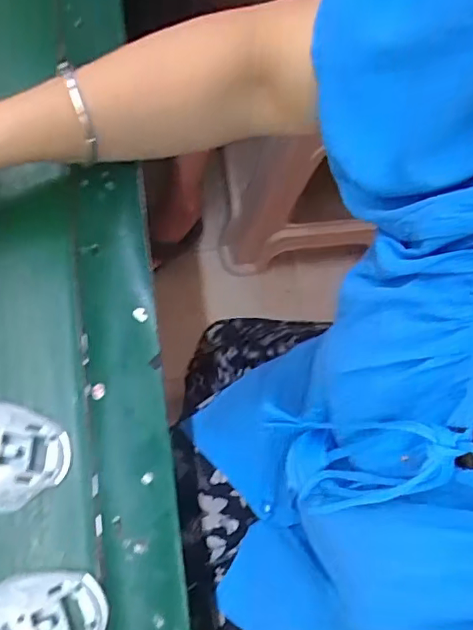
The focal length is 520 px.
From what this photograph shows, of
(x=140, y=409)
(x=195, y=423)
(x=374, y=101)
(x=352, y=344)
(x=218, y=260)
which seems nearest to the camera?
(x=374, y=101)

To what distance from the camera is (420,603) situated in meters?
0.240

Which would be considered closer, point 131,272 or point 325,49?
point 325,49

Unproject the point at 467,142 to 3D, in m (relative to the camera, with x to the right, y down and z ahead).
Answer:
(0.092, -0.068, 0.242)

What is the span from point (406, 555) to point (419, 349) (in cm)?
9.9

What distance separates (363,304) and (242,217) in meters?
0.917

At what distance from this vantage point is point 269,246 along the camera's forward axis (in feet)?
4.026

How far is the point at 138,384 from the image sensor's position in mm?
349

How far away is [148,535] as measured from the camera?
316mm

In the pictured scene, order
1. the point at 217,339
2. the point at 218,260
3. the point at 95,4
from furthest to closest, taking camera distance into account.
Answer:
the point at 218,260
the point at 217,339
the point at 95,4

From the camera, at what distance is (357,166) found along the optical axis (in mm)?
297

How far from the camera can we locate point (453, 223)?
0.814ft

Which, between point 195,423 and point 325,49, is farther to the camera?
point 195,423

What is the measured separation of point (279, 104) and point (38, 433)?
0.272m

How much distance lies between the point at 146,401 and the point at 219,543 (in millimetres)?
210

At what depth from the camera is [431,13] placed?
262 millimetres

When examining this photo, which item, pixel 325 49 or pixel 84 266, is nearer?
pixel 325 49

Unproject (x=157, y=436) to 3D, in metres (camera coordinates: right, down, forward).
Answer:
(-0.054, 0.082, 0.341)

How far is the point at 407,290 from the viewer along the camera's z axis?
272mm

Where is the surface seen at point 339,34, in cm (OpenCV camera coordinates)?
(4.8, -13.8, 29.6)

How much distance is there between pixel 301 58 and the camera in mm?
366

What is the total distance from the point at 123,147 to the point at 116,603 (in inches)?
12.15

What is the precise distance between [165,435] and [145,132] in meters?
0.209
